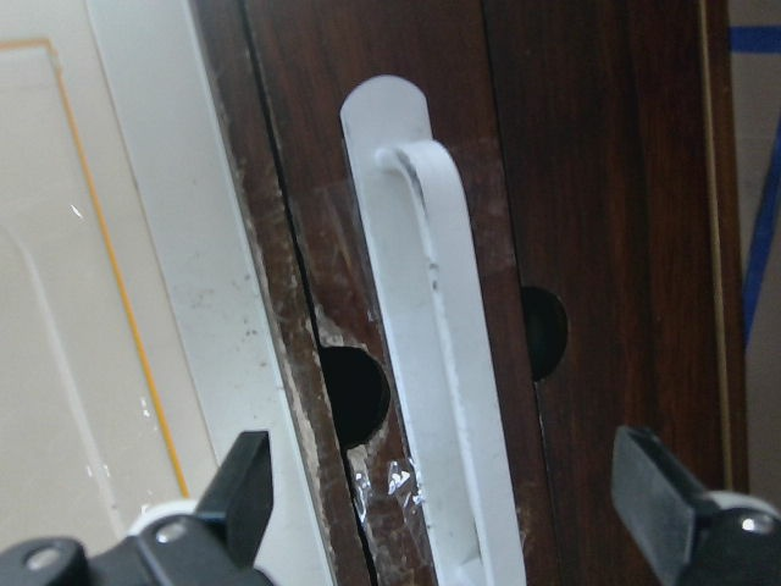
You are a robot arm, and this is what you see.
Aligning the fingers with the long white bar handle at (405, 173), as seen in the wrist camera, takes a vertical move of 70 mm up.
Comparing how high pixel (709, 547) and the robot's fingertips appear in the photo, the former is lower.
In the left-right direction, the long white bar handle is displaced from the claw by 10 mm left.
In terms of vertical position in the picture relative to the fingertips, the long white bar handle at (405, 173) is further up.
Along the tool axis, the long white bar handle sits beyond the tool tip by 16 mm.
